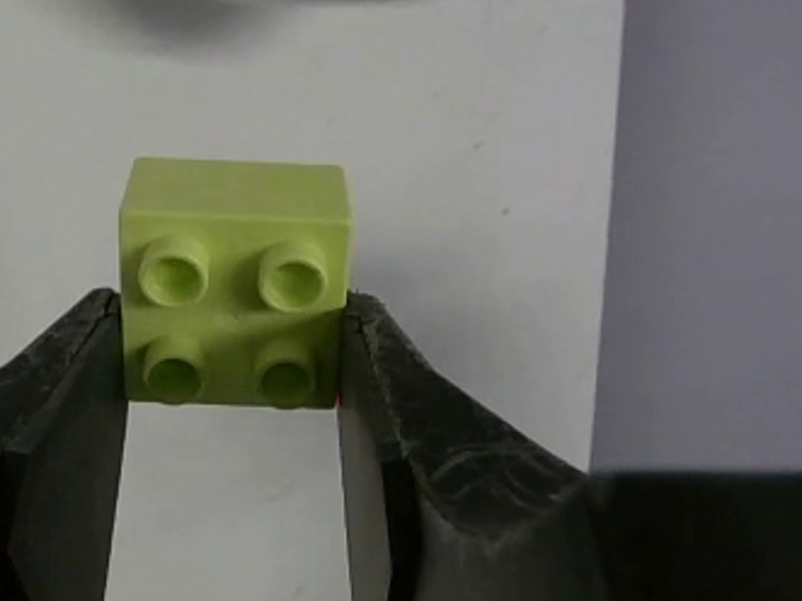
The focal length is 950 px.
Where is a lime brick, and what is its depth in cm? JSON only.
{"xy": [233, 248], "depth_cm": 13.2}
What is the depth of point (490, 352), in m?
0.54
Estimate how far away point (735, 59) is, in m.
0.64
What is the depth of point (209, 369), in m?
0.14
